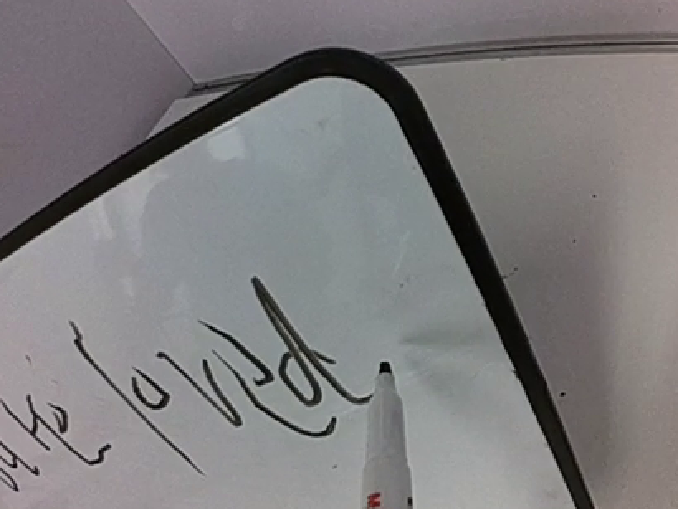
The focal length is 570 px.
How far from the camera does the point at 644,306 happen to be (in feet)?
0.865

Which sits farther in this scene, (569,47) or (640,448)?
(569,47)

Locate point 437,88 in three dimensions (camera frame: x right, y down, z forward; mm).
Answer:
(80, -138, 454)

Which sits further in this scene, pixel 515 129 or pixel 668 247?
pixel 515 129

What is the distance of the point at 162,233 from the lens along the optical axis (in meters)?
0.145

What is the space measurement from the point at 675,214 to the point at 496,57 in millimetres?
236

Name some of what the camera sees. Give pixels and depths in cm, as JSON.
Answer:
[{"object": "marker", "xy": [384, 463], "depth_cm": 11.0}]

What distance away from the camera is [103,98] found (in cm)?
67.8

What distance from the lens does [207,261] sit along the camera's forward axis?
0.480 ft

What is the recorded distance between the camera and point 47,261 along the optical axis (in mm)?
159

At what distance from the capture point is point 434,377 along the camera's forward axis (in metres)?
0.150

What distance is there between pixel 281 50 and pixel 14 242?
1.771 ft

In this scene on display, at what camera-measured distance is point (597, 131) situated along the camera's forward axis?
0.346 metres

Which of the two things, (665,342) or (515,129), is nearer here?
(665,342)

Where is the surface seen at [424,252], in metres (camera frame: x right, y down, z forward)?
(0.020, -0.001, 0.132)

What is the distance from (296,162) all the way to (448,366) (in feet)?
0.218

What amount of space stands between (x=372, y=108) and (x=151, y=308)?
0.288 ft

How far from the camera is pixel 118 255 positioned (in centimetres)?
15.2
